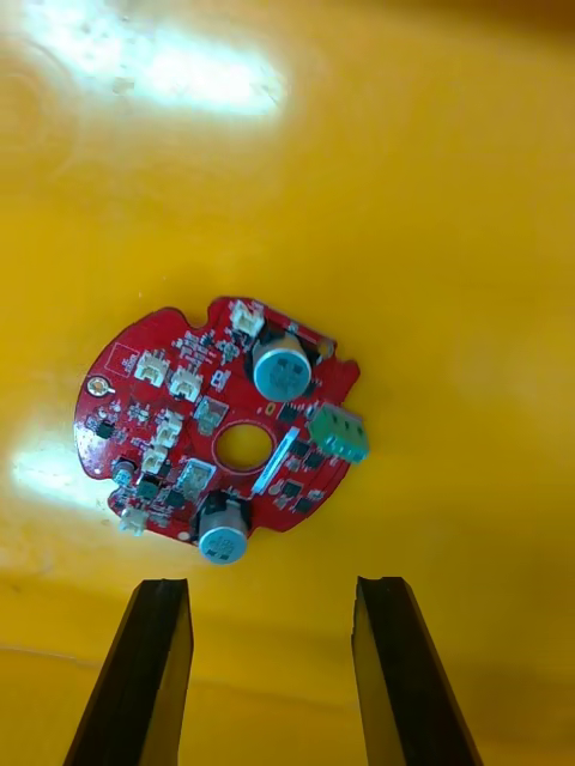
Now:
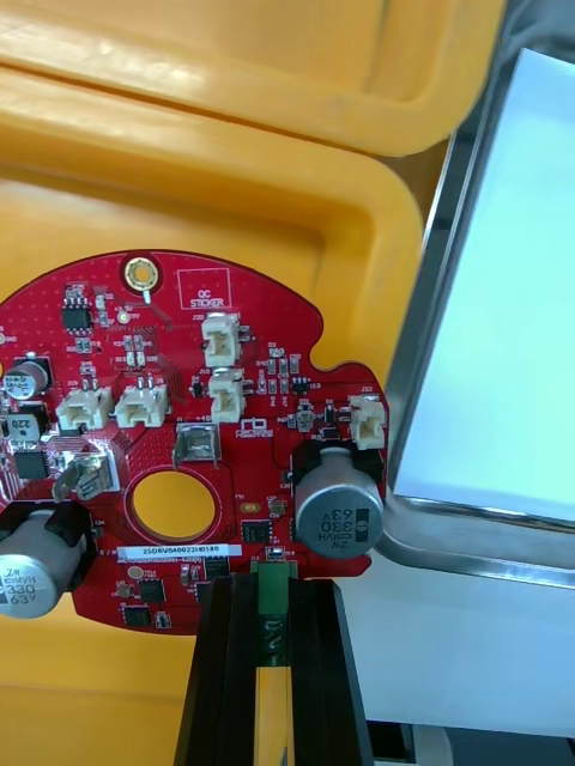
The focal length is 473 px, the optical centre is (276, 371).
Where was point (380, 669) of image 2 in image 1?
out of view
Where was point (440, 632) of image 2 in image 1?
out of view
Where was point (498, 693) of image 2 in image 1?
out of view
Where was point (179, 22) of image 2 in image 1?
out of view
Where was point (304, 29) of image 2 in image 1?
out of view
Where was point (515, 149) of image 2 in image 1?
out of view
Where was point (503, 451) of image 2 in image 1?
out of view
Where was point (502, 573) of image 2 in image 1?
out of view
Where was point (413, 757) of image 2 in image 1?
out of view
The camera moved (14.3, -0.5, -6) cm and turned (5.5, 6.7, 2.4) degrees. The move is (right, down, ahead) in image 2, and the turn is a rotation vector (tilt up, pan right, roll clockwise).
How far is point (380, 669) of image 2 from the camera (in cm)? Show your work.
Match in image 1: out of view, so can't triangulate
Estimated depth ≈ 27.5 cm
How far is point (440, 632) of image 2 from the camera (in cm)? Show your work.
Match in image 1: out of view, so can't triangulate
Estimated depth ≈ 27.2 cm
